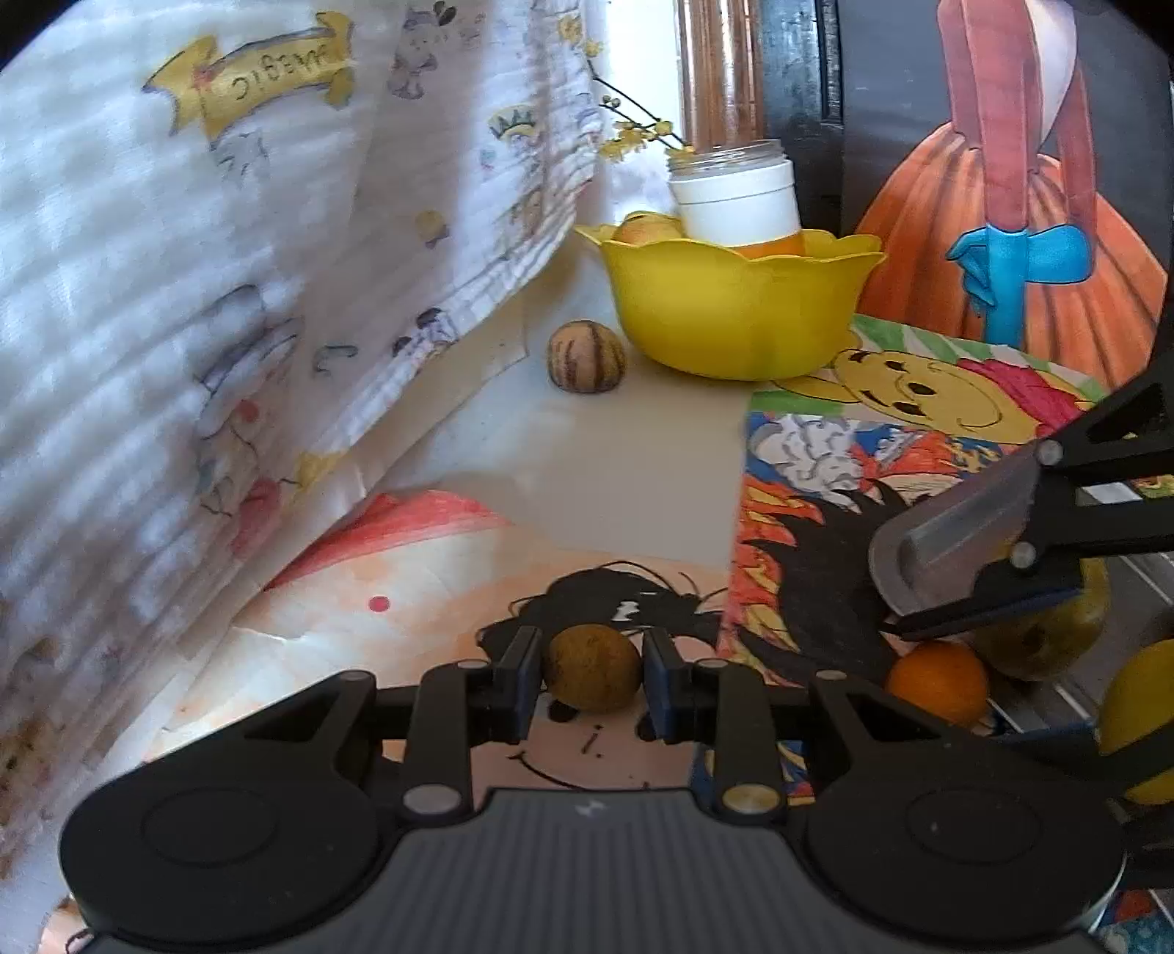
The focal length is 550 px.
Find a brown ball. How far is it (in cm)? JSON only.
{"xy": [585, 352], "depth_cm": 33.1}
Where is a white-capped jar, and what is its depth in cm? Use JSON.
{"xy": [735, 194], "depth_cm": 28.0}
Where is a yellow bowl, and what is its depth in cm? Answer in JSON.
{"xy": [703, 310], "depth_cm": 30.3}
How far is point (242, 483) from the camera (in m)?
0.120
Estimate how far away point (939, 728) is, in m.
0.070
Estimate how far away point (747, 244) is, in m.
0.299
